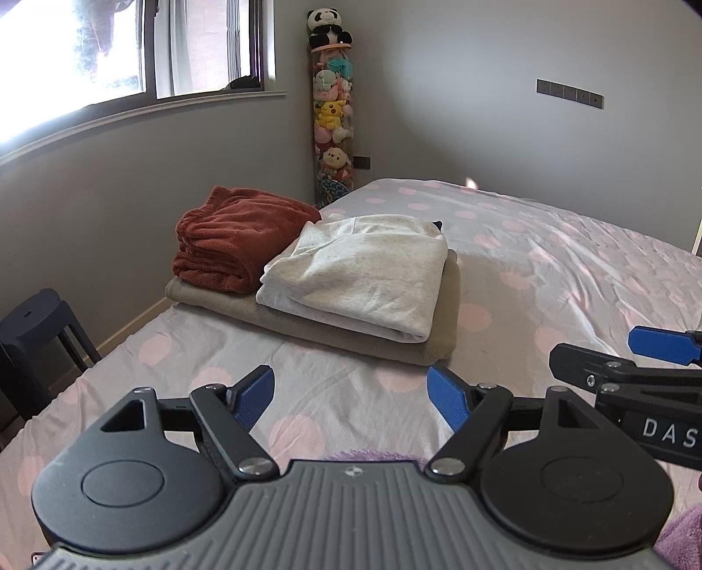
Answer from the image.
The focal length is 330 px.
[INFO] distance to the surface at (123,276) minus distance to the surface at (527,234): 11 inches
[INFO] est. distance the rust-red fleecy garment seen at (237,241) to the surface at (535,130): 73 inches
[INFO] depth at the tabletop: not visible
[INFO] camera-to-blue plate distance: not in frame
[INFO] white sweatshirt pixel: (364,272)
[INFO] farther item, the surface at (157,157) vs the surface at (112,137): the surface at (157,157)
[INFO] bed (x, y): (549,272)
